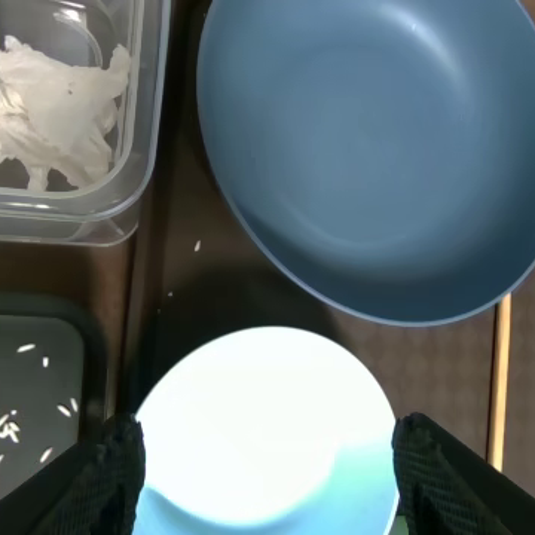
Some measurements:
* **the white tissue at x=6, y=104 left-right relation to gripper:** Left
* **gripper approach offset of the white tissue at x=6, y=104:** 11.4 centimetres
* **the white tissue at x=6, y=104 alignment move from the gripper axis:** Left by 9.5 centimetres, up by 4.9 centimetres
